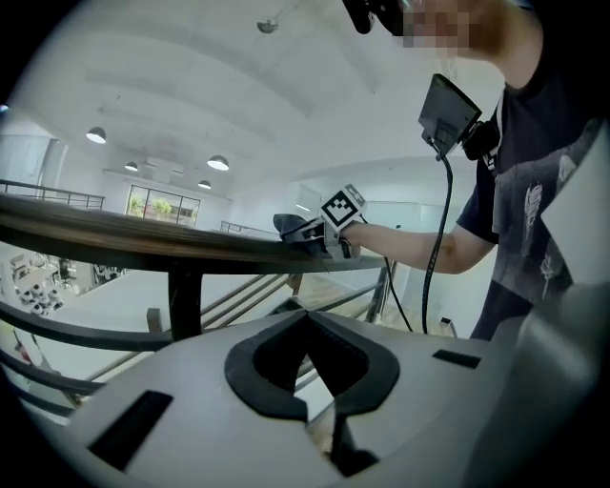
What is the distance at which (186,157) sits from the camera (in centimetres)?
366.3

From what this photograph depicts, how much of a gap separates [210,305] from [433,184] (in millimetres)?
4606

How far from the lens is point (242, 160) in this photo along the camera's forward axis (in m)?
4.13

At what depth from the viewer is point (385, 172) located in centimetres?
318.2

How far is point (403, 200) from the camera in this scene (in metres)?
2.93

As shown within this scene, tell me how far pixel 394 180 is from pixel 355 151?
6.773 ft

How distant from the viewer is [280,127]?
2788 mm

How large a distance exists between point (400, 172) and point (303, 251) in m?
3.88

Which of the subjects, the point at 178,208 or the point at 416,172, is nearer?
the point at 416,172

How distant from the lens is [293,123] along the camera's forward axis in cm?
266.4

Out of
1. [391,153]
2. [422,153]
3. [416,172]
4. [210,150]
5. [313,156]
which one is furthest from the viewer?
[210,150]

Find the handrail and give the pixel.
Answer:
(144, 243)

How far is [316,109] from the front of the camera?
2279mm

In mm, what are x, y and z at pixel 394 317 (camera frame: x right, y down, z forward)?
(1602, 1363, 2201)

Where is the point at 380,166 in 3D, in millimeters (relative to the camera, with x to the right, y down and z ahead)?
(981, -1004, 1631)

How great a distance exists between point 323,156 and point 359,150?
63.8cm

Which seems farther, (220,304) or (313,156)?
(313,156)

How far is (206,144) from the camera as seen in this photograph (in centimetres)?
317.4
